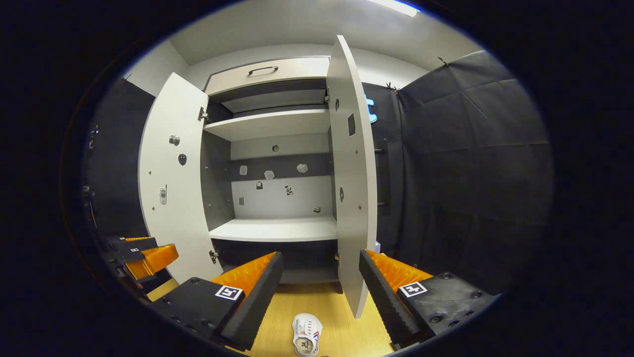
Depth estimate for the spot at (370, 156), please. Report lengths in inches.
That's 9 in.
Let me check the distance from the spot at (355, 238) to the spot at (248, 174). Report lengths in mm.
Estimated: 620 mm.
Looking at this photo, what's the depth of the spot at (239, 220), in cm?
64 cm.
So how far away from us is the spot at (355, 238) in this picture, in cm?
Maybe 28 cm.
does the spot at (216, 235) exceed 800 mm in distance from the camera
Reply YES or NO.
NO
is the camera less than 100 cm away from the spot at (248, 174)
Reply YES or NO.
YES
